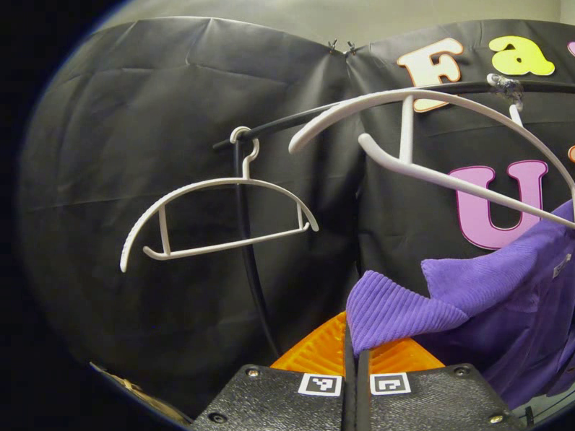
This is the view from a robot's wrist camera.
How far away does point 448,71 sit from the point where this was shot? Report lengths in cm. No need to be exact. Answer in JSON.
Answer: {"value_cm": 46}
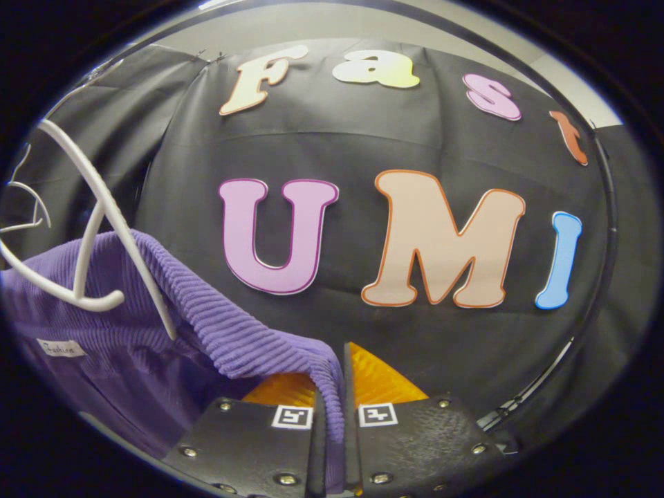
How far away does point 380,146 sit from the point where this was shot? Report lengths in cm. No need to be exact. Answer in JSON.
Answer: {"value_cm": 41}
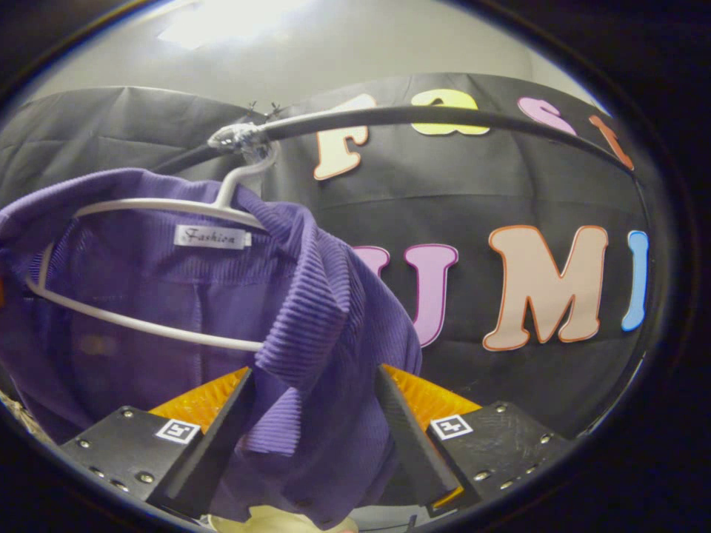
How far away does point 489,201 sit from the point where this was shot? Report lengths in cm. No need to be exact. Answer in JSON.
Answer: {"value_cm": 47}
